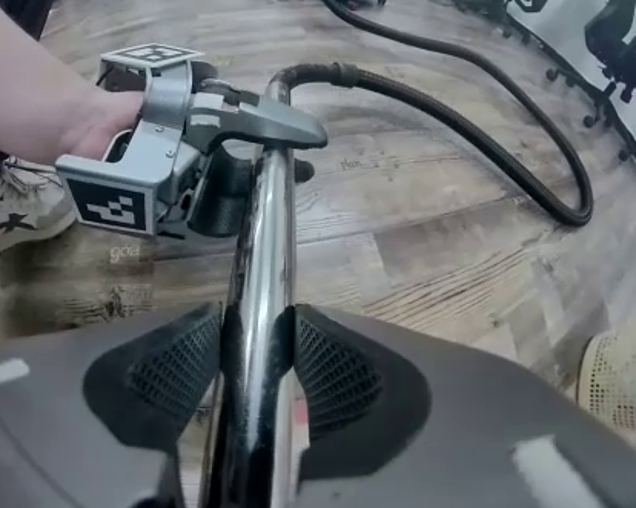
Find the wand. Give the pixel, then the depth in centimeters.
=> (266,255), 12.9cm
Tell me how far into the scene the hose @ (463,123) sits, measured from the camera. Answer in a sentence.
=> The hose @ (463,123) sits about 40.1cm away.
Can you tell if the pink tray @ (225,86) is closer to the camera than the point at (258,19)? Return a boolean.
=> I don't see a pink tray.
